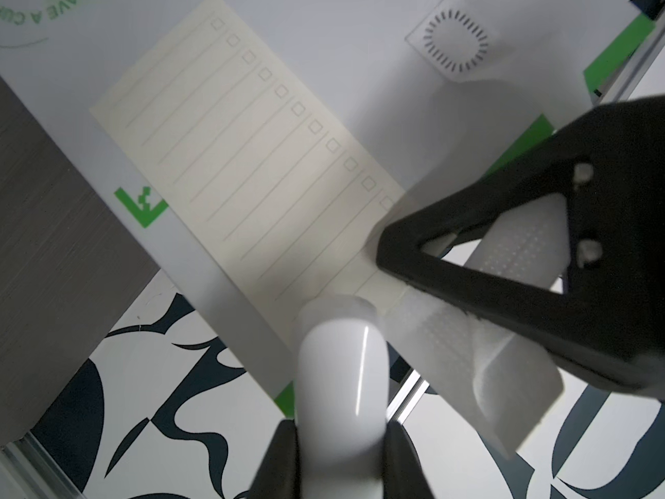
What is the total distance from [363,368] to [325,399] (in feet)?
0.037

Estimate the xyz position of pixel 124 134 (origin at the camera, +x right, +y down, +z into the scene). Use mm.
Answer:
(-87, -45, 149)

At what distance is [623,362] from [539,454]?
0.535m

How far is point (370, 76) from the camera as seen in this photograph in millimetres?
138

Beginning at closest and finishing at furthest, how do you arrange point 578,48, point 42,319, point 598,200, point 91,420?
1. point 598,200
2. point 578,48
3. point 42,319
4. point 91,420

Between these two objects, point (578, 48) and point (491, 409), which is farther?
point (578, 48)

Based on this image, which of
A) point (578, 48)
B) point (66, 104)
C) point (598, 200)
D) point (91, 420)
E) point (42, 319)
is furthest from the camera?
point (91, 420)

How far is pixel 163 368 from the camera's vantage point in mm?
570

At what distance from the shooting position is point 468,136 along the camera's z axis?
0.131 metres

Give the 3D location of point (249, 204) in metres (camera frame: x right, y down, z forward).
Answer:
(-0.033, -0.017, 0.139)

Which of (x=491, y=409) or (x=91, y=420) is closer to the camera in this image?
(x=491, y=409)

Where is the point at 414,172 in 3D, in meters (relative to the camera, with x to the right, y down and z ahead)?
(0.032, -0.028, 0.132)

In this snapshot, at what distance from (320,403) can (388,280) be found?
2.10 inches

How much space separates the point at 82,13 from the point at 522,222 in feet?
0.652

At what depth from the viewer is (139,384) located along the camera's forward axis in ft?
1.875

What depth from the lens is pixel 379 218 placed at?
13.2cm

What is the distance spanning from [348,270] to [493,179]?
58 mm

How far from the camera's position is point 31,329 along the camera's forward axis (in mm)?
420

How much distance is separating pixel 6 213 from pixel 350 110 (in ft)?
1.108

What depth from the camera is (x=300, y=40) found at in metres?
0.142

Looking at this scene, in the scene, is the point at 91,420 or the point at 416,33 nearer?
the point at 416,33

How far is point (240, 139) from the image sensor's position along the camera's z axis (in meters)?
0.142

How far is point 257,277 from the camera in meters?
0.136
